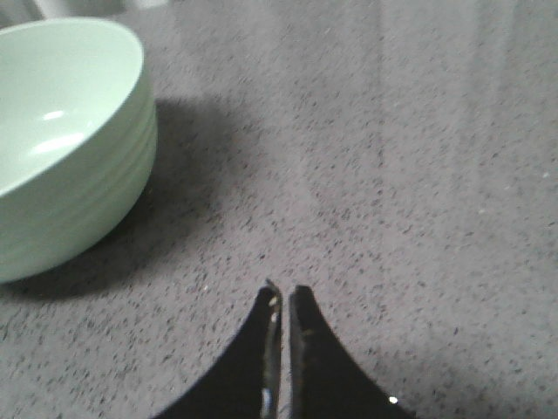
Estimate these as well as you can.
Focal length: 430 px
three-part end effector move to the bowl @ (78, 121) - 15.5 centimetres left, 1.1 centimetres up, 23.8 centimetres forward
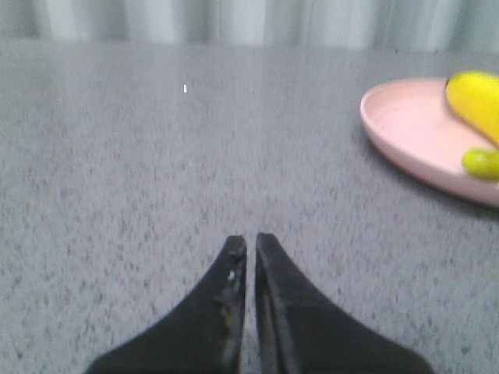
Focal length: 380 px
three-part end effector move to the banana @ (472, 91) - 19.3 centimetres right, 2.0 centimetres up, 23.4 centimetres forward
